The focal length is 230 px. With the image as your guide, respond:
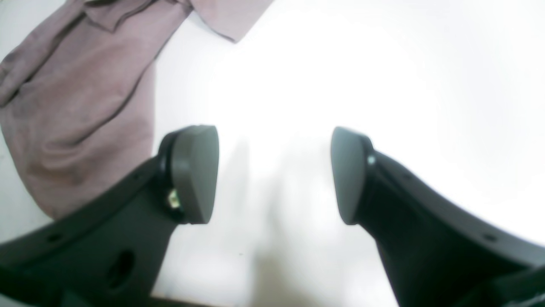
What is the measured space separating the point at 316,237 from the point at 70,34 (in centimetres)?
37.3

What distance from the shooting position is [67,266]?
48 mm

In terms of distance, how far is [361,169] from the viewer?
0.080 metres

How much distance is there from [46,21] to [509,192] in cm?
52.4

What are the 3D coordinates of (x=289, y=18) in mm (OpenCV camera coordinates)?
(16, -137, 236)

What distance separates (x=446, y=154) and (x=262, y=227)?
145 millimetres

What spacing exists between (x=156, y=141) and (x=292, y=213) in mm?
140

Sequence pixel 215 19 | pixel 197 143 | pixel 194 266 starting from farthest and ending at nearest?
pixel 215 19 > pixel 194 266 > pixel 197 143

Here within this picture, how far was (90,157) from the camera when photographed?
0.221m

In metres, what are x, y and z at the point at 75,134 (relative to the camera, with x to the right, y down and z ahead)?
(-0.201, -0.020, 0.234)

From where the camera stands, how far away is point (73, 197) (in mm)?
210

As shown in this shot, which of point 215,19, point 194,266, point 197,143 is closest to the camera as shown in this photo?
point 197,143

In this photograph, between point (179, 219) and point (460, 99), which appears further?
point (460, 99)

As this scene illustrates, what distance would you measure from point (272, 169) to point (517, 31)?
0.232m

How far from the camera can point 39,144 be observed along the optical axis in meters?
0.238

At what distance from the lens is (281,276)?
0.533 feet

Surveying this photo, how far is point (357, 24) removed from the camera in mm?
219

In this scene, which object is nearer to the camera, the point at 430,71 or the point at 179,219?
the point at 179,219

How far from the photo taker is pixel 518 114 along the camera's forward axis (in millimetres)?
168

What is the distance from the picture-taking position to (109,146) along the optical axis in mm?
222

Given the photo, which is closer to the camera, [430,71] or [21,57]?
[430,71]

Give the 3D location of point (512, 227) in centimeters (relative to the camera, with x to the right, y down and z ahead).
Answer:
(15.4, 4.7, 14.7)

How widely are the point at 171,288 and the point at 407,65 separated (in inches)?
10.17
